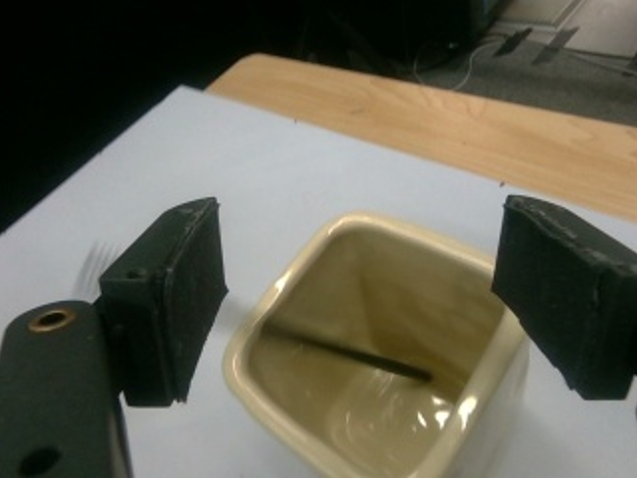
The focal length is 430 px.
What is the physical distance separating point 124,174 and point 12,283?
5.46 inches

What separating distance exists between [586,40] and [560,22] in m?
0.155

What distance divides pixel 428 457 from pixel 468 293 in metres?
0.063

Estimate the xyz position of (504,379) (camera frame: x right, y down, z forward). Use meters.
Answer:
(0.052, 0.039, 0.120)

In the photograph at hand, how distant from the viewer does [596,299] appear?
72mm

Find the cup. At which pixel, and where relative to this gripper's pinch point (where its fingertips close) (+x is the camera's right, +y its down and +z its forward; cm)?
[387,367], offset (2.4, 6.0, 11.0)

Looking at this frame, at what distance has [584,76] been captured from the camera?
4.450 ft

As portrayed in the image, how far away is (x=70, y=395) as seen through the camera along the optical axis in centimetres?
5.5

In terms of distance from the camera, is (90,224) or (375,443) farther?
(90,224)

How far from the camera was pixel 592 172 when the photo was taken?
11.69 inches

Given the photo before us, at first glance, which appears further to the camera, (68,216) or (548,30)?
(548,30)

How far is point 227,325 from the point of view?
28.9 centimetres

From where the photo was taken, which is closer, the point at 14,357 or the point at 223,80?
the point at 14,357

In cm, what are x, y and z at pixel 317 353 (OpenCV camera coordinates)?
(0.0, 5.1, 19.2)

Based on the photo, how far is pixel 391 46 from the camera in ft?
5.223

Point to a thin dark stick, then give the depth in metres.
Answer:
(347, 353), 0.212 metres

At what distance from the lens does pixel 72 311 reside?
7.2cm

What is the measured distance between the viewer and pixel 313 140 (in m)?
0.379

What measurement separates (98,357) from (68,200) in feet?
1.450
